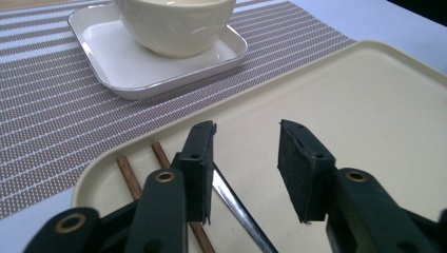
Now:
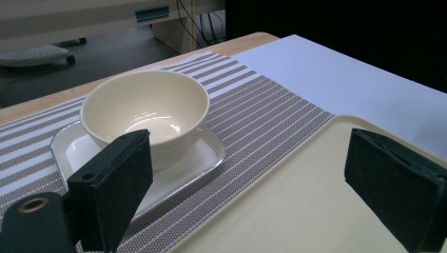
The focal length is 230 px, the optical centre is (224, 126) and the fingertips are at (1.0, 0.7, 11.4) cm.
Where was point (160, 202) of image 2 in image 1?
[168, 83]
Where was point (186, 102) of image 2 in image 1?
out of view
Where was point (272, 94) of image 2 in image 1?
[298, 17]
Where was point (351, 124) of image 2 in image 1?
[376, 52]
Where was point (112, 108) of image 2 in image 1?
out of view
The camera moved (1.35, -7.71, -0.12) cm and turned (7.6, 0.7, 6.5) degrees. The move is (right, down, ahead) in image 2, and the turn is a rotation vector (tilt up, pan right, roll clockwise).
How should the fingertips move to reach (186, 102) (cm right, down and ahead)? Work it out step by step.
In image 1: out of view, so can't triangulate
Depth by eye ≈ 27.1 cm
Right of the camera = (x − centre x) × depth / focal length = (186 − 224) × 27.1 / 230 = -4.5 cm
Down from the camera = (y − centre y) × depth / focal length = (102 − 126) × 27.1 / 230 = -2.8 cm
From the fingertips = (right, down, depth) − fingertips = (-4.5, -2.8, 27.1) − (1.0, 0.7, 11.4) = (-5.5, -3.5, 15.7) cm
Between the fingers? no
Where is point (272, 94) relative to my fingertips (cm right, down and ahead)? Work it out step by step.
In image 1: (298, 17)
Lens distortion: small
Without the rotation = (298, 17) rotated by (-7.6, -0.7, -6.5) degrees = (281, 46)
Parallax in y = 46 − 94 = -48 px
Pixels from centre = 46 − 126 = -80 px
Depth = (focal length × move down − pixels from centre × move ahead) / parallax = (230 × (-7.71) − (-80) × (-0.12)) / (-48) = (-1773.3 − 9.6) / (-48) = -1782.9 / (-48) = 37.1 cm
Right of the camera = (x − centre x) × depth / focal length = (272 − 224) × 37.1 / 230 = 7.7 cm
Down from the camera = (y − centre y) × depth / focal length = (94 − 126) × 37.1 / 230 = -5.2 cm
From the fingertips = (right, down, depth) − fingertips = (7.7, -5.2, 37.1) − (1.0, 0.7, 11.4) = (6.7, -5.9, 25.7) cm
Between the fingers? no
